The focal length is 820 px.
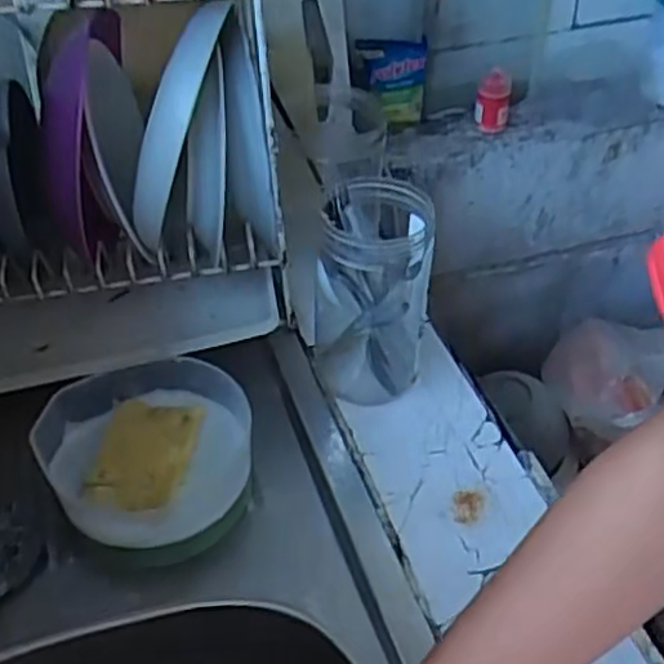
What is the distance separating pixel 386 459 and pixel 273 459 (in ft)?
0.289

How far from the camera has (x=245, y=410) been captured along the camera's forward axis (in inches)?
24.76

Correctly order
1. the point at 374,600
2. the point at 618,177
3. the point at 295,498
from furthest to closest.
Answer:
1. the point at 618,177
2. the point at 295,498
3. the point at 374,600

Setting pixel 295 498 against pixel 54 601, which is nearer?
pixel 54 601

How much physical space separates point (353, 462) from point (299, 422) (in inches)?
2.22

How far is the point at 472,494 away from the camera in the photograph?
2.052 feet

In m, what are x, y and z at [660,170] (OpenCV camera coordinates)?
(0.483, -0.237, 1.168)

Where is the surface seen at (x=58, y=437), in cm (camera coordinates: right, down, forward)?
(-20.3, 7.8, 62.5)

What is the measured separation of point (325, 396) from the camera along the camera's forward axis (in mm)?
692

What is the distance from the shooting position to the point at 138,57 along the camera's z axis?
777 mm

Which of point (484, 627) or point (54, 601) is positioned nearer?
point (484, 627)

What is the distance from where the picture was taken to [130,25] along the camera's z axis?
738mm

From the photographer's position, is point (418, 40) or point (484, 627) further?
point (418, 40)

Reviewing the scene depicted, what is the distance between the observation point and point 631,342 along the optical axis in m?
1.129

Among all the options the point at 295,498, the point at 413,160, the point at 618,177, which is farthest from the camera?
the point at 618,177

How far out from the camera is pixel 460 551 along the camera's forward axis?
1.932ft

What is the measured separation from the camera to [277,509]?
2.054ft

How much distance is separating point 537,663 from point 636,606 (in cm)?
5.7

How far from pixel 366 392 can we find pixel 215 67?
0.292 meters

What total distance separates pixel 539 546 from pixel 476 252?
79.4cm

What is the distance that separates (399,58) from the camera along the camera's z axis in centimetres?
101.2

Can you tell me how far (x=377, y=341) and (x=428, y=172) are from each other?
44.6 centimetres

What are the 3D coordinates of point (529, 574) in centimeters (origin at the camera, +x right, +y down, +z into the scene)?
(9.9, 12.1, 41.2)
